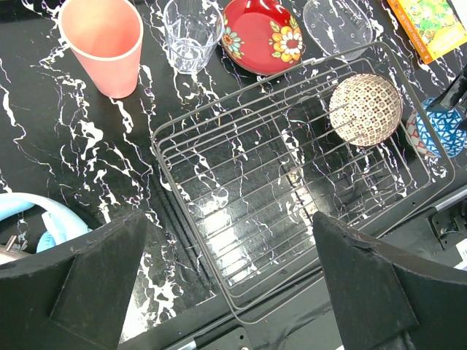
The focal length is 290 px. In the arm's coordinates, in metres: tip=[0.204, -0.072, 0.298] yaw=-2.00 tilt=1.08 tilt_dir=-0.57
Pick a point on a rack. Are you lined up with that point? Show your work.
Rack: pixel (190, 219)
Going straight down, the gripper lands at: (180, 226)
Offset right in the image ~ 0.015 m
Offset up in the image ~ 0.010 m
Image right, in the arm's axes = (cos(yaw), sin(yaw)) = (cos(-2.00), sin(-2.00)) = (-0.416, -0.909)
Image up, in the arm's axes = (-sin(yaw), cos(yaw)) = (0.909, -0.416)
Move = offset right * image right + offset up * image up = 0.015 * (-0.416, -0.909) + 0.010 * (0.909, -0.416) = (0.003, -0.018) m
Target = tip + move = (0.204, -0.072) + (0.003, -0.018) = (0.207, -0.090) m
Distance to move = sqrt(0.003**2 + (-0.018)**2) = 0.018 m
Lined up (within 0.02 m)? 0.018 < 0.02, so yes
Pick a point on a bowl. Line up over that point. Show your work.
Bowl: pixel (364, 109)
Going straight down, the gripper lands at: (180, 226)
Offset right in the image ~ 0.270 m
Offset up in the image ~ 0.185 m
Image right, in the arm's axes = (cos(yaw), sin(yaw)) = (cos(-2.00), sin(-2.00)) = (-0.416, -0.909)
Image up, in the arm's axes = (-sin(yaw), cos(yaw)) = (0.909, -0.416)
Move = offset right * image right + offset up * image up = 0.270 * (-0.416, -0.909) + 0.185 * (0.909, -0.416) = (0.056, -0.322) m
Target = tip + move = (0.204, -0.072) + (0.056, -0.322) = (0.260, -0.394) m
Distance to move = sqrt(0.056**2 + (-0.322)**2) = 0.327 m
Lined up before moving (within 0.02 m)? 0.327 >= 0.02, so no
